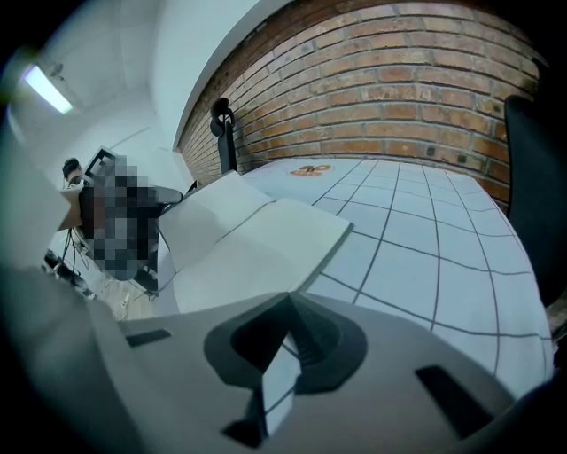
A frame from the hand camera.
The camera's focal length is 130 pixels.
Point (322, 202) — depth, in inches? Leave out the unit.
8.9

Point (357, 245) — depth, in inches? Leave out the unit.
5.4

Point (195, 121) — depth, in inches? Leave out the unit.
41.9

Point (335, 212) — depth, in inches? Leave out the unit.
7.7

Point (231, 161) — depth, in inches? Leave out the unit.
22.2

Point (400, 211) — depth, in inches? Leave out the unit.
6.2

